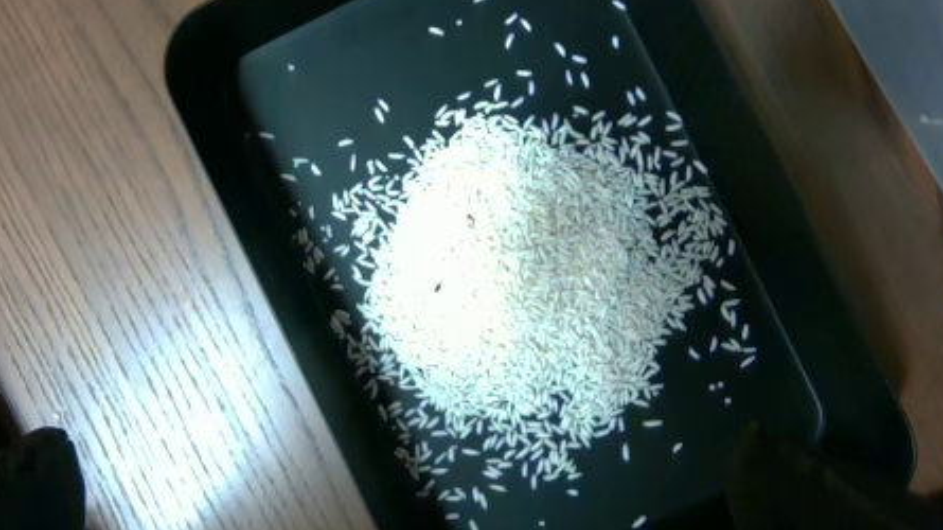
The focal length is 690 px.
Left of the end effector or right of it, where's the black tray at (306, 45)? left
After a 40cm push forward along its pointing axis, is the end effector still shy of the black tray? no
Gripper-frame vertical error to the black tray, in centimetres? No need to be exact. up: 1
